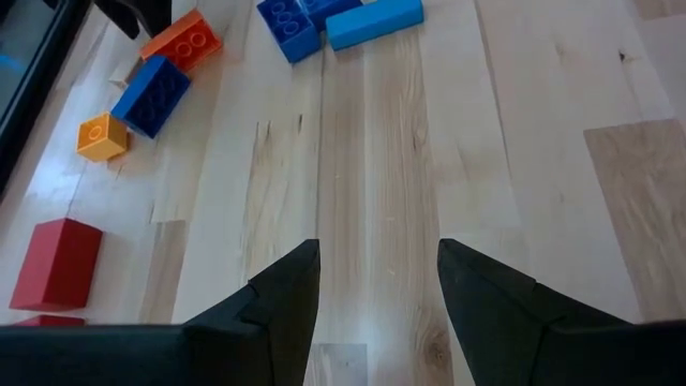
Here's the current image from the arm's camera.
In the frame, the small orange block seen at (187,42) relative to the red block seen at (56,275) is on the right.
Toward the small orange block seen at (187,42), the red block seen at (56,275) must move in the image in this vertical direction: up.
